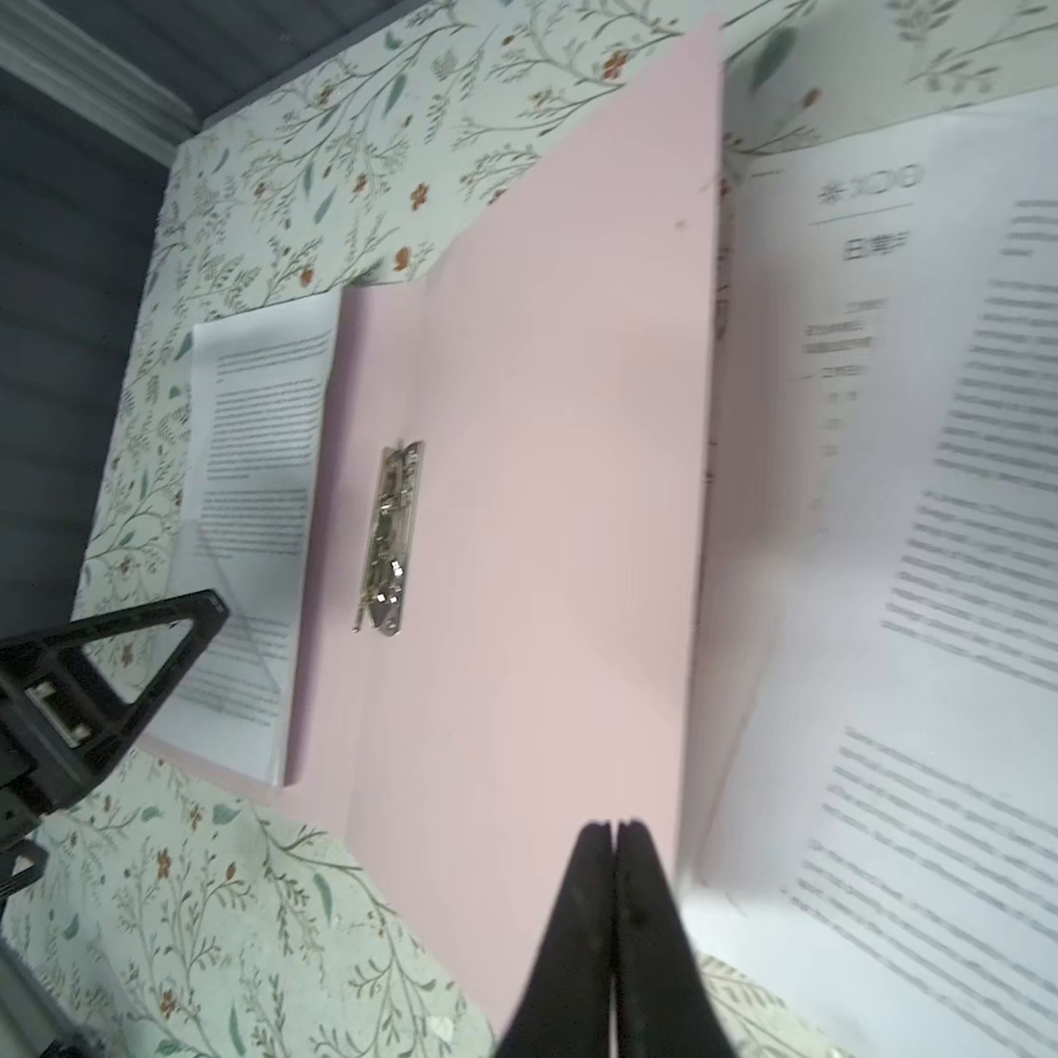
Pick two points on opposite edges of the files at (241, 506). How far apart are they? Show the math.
Actual size ≈ 30.9 cm
Edge pixels: (211, 761), (265, 307)
Size in the image = √((265 − 211)² + (761 − 307)²) = 457 px
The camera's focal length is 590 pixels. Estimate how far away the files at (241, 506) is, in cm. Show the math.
Distance = focal length × actual size ÷ size in the image = 590 × 30.9 ÷ 457 = 39.9 cm
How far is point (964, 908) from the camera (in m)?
0.181
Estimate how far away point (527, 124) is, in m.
0.342
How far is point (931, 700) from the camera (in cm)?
19.4
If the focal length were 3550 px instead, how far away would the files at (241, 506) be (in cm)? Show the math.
Distance = focal length × actual size ÷ size in the image = 3550 × 30.9 ÷ 457 = 240.0 cm
